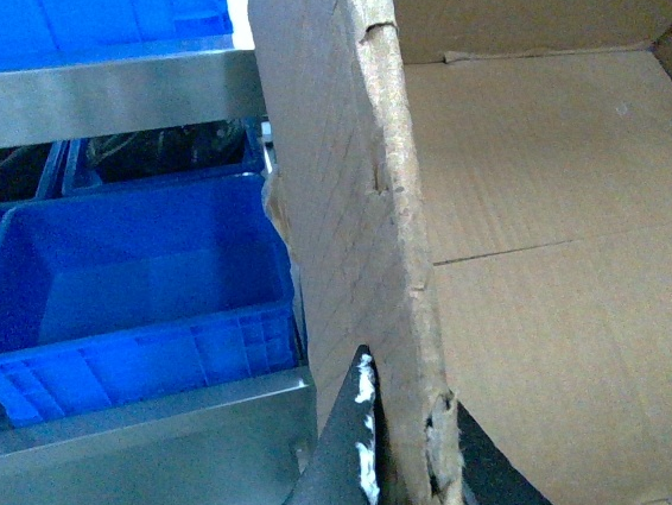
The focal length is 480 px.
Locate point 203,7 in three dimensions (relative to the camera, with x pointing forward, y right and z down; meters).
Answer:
(0.400, -0.109, -0.203)

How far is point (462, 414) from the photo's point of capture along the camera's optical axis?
7.1 cm

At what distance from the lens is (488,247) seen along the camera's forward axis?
0.943 feet

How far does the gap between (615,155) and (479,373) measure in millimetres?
196

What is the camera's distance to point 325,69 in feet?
0.339

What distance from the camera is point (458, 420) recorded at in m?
0.070

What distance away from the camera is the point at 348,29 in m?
0.086

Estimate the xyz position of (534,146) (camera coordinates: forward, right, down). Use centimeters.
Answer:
(32.7, 13.6, -7.3)

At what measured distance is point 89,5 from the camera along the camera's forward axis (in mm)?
381

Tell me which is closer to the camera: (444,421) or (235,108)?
(444,421)

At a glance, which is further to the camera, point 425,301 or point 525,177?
point 525,177

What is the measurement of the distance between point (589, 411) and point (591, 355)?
3.1 centimetres

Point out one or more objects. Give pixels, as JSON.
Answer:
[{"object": "crate", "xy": [132, 267]}]

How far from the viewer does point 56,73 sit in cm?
37.1

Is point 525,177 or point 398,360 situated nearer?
point 398,360

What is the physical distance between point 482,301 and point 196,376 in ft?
1.774

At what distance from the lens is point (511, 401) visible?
24.9 cm
